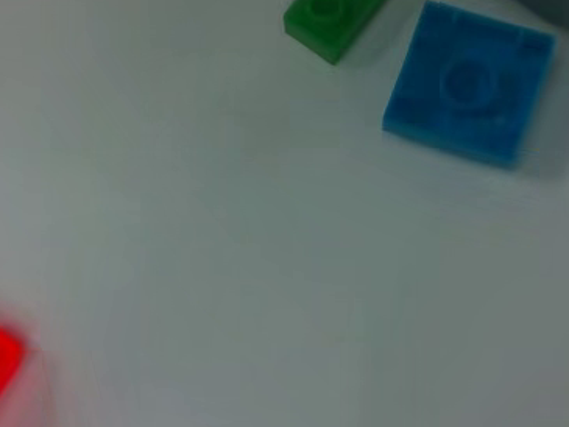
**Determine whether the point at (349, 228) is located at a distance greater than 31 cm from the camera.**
No

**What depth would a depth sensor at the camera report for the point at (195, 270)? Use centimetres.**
23.2 cm

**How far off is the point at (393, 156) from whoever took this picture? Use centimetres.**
23.6 cm

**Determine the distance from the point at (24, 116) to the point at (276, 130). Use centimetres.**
6.6 cm

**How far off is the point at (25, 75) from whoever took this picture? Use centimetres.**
24.6 cm

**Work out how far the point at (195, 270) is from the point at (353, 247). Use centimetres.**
3.9 cm

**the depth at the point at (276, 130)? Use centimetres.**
23.9 cm

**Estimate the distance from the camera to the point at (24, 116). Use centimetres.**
24.4 cm

